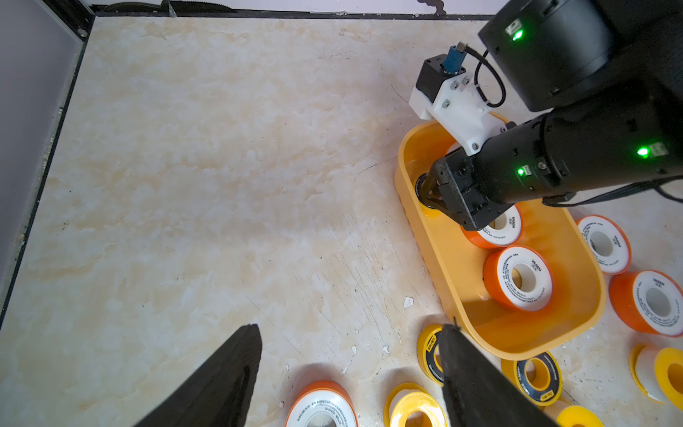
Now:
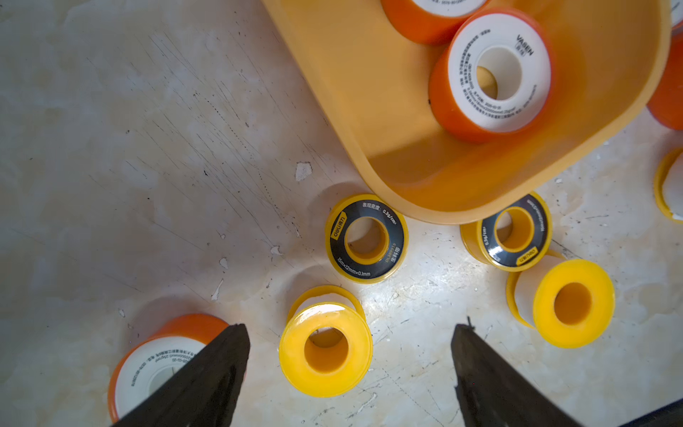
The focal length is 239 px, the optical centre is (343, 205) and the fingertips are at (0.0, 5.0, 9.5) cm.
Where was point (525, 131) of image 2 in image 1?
[540, 313]
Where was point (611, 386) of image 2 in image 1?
out of view
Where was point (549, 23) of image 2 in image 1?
[548, 258]
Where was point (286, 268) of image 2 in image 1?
[390, 363]
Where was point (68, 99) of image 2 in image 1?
[297, 235]
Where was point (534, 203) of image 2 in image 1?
[549, 359]
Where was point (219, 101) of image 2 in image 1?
[370, 253]
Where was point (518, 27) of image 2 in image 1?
[532, 256]
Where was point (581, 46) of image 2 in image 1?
[567, 275]
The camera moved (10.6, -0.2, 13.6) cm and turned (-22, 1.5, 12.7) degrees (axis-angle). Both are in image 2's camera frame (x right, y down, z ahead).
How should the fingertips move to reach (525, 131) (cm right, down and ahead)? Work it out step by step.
Match in image 1: (540, 313)
Lens distortion: small, but non-square pixels can throw off triangulation
Depth by eye ≈ 14.8 cm
Right of the camera ≈ 11.3 cm
Down from the camera ≈ -4.3 cm
Offset = (right, down, depth) − fingertips = (11.3, -4.3, 14.8) − (0.0, 5.0, 9.5) = (11.3, -9.3, 5.3) cm
Between the fingers? no
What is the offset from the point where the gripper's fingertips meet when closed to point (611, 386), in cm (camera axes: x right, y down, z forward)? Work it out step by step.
Match in image 1: out of view, so can't triangulate
Depth by eye ≈ 18.6 cm
Right of the camera ≈ 20.8 cm
Down from the camera ≈ 13.2 cm
Offset = (right, down, depth) − fingertips = (20.8, 13.2, 18.6) − (0.0, 5.0, 9.5) = (20.8, 8.2, 9.1) cm
Between the fingers? no
